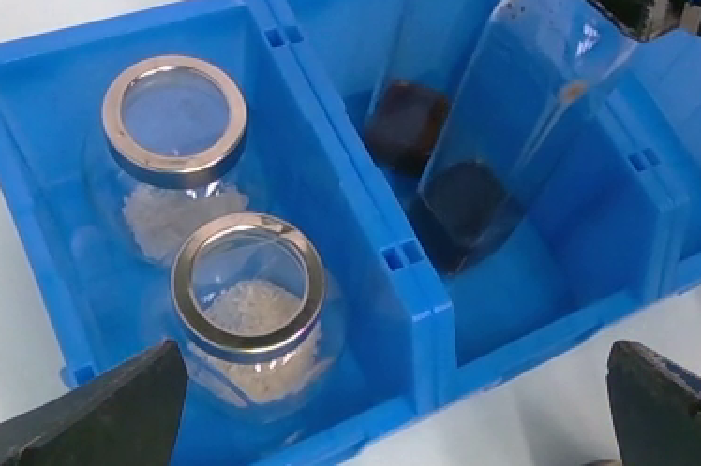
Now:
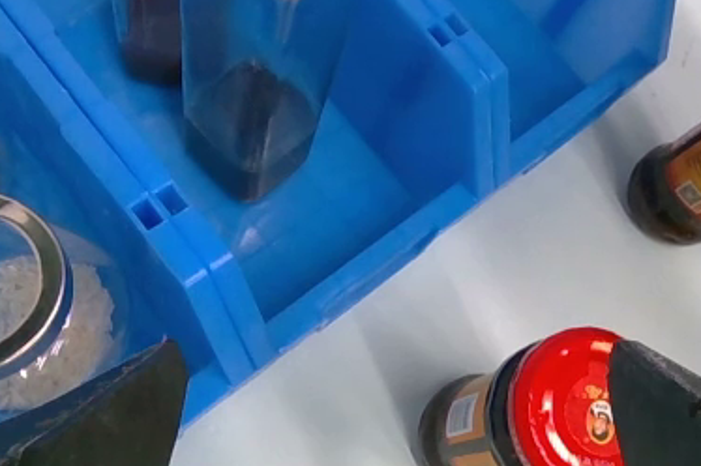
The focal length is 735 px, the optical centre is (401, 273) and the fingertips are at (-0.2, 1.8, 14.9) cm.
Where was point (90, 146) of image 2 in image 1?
[358, 199]
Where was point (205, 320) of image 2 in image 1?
[416, 354]
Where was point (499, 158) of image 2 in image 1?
[666, 272]
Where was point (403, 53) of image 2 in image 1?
[600, 176]
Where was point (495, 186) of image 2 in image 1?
[657, 296]
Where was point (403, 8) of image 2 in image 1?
[611, 137]
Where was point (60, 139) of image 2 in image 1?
[336, 190]
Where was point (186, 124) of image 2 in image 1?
[414, 200]
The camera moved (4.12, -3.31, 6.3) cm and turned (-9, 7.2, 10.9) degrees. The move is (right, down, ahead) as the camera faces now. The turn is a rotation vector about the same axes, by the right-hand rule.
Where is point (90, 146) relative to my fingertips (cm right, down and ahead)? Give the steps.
Match in image 1: (358, 199)
Lens distortion: small
Corrected for the turn = (358, 199) rotated by (9, -7.2, -10.9) degrees = (237, 97)
Disparity in x = 237 - 90 = 147 px
Pixels from centre = 237 - 401 = -164 px
Depth = (focal length * move right - pixels from centre * move ahead) / disparity = (735 * 4.12 - (-164) * 6.3) / 147 = (3028.2 - (-1033.2)) / 147 = 4061.4 / 147 = 27.6 cm
Right of the camera = (x - centre x) * depth / focal length = (90 - 401) * 27.6 / 735 = -11.7 cm
Down from the camera = (y - centre y) * depth / focal length = (146 - 273) * 27.6 / 735 = -4.8 cm
From the fingertips = (right, down, depth) - fingertips = (-11.7, -4.8, 27.6) - (-0.2, 1.8, 14.9) = (-11.5, -6.6, 12.7) cm
Between the fingers? no
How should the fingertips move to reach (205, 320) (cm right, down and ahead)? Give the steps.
Match in image 1: (416, 354)
Lens distortion: small
Corrected for the turn = (416, 354) rotated by (9, -7.2, -10.9) degrees = (328, 243)
Disparity in x = 328 - 205 = 123 px
Pixels from centre = 328 - 401 = -73 px
Depth = (focal length * move right - pixels from centre * move ahead) / disparity = (735 * 4.12 - (-73) * 6.3) / 123 = (3028.2 - (-459.9)) / 123 = 3488.1 / 123 = 28.4 cm
Right of the camera = (x - centre x) * depth / focal length = (205 - 401) * 28.4 / 735 = -7.6 cm
Down from the camera = (y - centre y) * depth / focal length = (320 - 273) * 28.4 / 735 = 1.8 cm
From the fingertips = (right, down, depth) - fingertips = (-7.6, 1.8, 28.4) - (-0.2, 1.8, 14.9) = (-7.4, 0.0, 13.5) cm
Between the fingers? no
